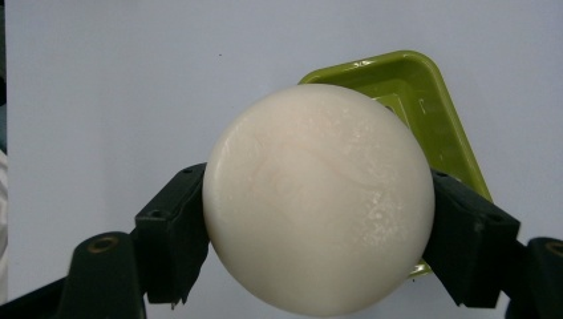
Write the position of the round white soap bar relative to the camera as x, y, z, in centimetres, using the axes x right, y up, z backward.
(0.9, -0.8, -7.1)
